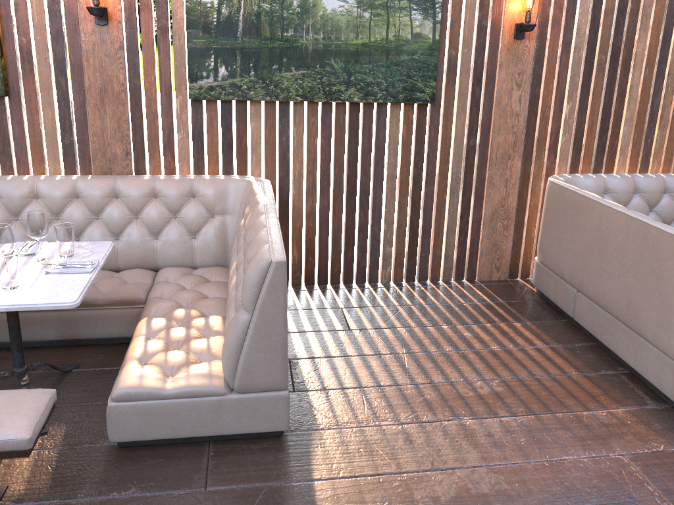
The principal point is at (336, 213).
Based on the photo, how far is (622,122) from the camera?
4.34 metres

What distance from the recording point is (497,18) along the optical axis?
3.97 metres

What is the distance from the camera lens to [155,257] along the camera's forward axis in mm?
3741

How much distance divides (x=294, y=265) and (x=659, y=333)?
234 centimetres

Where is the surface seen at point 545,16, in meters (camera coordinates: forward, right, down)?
(4.02, 1.44, -1.36)

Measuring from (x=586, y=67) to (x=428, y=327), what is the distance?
7.20ft

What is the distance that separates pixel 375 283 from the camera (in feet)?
14.4

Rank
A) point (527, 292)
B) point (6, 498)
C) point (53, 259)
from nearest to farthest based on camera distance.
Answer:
1. point (6, 498)
2. point (53, 259)
3. point (527, 292)

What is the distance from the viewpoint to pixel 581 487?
7.77 ft

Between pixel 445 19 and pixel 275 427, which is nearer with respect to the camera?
pixel 275 427

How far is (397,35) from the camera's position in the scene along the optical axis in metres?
3.84

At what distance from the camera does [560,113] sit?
13.9ft

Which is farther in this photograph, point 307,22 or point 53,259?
point 307,22

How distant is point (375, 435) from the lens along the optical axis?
2.65 metres

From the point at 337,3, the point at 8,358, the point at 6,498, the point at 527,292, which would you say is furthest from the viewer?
the point at 527,292

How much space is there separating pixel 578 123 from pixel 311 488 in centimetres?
323

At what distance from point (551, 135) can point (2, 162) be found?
3.77m

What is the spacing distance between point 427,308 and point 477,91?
1.55m

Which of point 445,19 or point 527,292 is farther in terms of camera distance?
point 527,292

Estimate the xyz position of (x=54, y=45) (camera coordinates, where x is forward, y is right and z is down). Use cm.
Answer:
(361, -175, -104)

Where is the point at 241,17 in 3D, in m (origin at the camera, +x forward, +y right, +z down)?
(3.66, -0.60, -1.23)

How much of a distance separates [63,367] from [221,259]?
1114mm

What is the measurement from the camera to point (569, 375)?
3.20m
